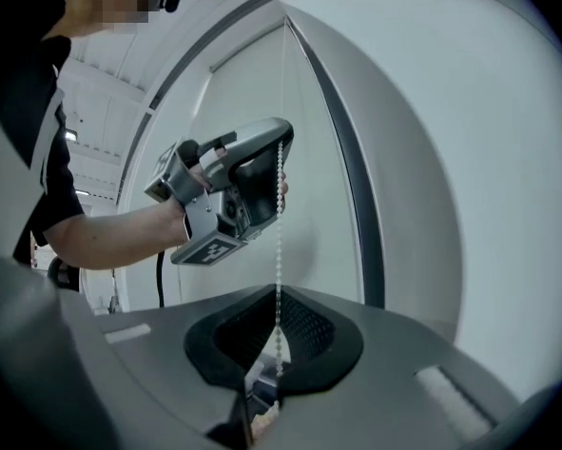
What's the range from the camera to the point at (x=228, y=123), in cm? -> Approximately 48.4 centimeters.
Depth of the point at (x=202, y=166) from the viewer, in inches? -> Approximately 5.2 inches.
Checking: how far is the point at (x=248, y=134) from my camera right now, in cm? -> Approximately 12.0 centimeters.
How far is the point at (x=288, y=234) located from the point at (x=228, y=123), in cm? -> Approximately 51.6 centimeters.
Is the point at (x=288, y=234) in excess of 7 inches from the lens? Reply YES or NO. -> YES.
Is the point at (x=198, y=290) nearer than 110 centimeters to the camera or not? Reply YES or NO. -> YES.
